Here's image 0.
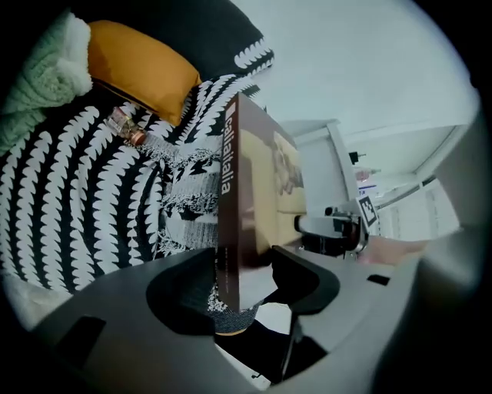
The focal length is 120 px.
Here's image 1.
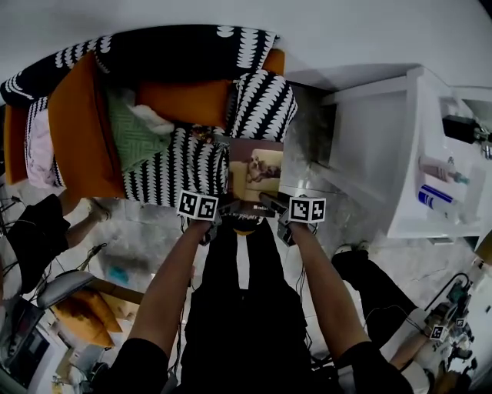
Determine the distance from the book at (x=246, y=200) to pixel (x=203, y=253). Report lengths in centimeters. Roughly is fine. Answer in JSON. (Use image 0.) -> {"answer_cm": 6}
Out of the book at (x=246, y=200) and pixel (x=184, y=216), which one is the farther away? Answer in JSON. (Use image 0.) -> {"answer": "pixel (x=184, y=216)"}
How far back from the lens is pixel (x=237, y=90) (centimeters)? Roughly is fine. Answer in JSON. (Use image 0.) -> {"answer_cm": 21}
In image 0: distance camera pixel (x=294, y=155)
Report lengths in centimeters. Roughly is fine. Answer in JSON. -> {"answer_cm": 19}
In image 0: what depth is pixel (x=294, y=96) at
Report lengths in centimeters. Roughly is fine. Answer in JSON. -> {"answer_cm": 37}
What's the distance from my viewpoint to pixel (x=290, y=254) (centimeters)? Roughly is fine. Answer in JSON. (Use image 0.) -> {"answer_cm": 7}
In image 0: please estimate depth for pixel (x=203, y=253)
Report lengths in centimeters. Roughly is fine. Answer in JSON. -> {"answer_cm": 7}
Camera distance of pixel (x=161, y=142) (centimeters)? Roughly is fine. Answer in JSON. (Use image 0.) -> {"answer_cm": 19}
